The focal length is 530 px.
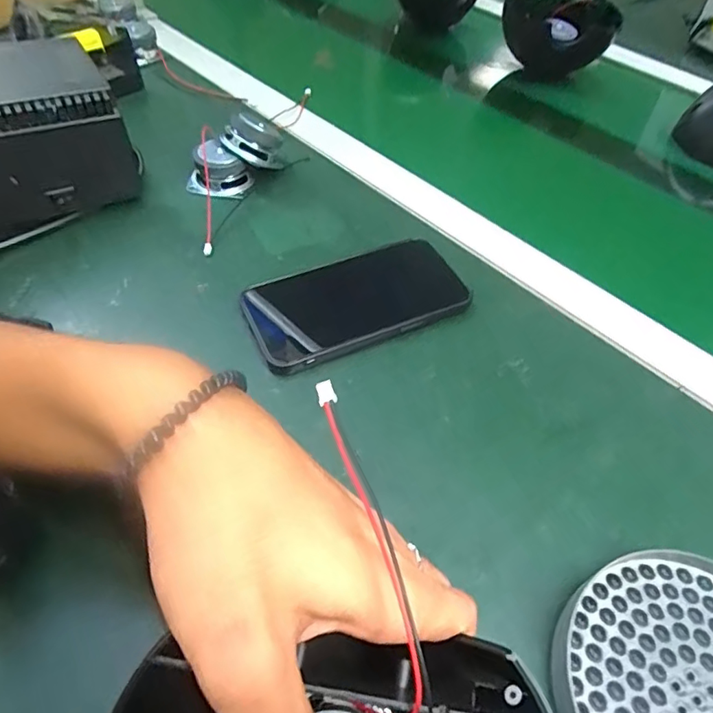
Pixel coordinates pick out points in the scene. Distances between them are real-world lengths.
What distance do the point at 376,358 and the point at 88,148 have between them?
0.812 feet

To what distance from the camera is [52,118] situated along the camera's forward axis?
344 mm

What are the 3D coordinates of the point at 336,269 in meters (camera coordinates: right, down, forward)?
(-0.014, -0.061, 0.372)

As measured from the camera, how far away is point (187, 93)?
533 mm

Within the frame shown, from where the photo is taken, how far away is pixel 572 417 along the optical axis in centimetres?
31.2

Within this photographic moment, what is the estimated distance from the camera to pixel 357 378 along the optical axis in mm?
320

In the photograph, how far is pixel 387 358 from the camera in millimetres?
330

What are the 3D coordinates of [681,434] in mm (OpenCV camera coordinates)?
(191, 46, 310)

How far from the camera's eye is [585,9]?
23.71 inches

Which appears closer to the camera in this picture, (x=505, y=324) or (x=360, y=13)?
(x=505, y=324)

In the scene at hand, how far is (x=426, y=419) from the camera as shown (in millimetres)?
303

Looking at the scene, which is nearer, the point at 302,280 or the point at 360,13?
the point at 302,280

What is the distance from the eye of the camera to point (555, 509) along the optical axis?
10.86 inches

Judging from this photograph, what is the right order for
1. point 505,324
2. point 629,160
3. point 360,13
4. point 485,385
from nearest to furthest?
point 485,385
point 505,324
point 629,160
point 360,13

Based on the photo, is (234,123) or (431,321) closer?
(431,321)

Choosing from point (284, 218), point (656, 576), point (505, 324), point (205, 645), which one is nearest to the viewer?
point (205, 645)

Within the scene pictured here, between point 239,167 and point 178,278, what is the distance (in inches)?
4.43

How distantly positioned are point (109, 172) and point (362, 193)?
0.19 m

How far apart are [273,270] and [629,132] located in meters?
0.69

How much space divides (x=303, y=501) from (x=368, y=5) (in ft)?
3.12

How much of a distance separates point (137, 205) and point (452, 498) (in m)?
0.32

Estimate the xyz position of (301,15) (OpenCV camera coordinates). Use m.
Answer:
(-0.088, -0.551, 0.852)

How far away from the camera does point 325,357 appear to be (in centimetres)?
32.5
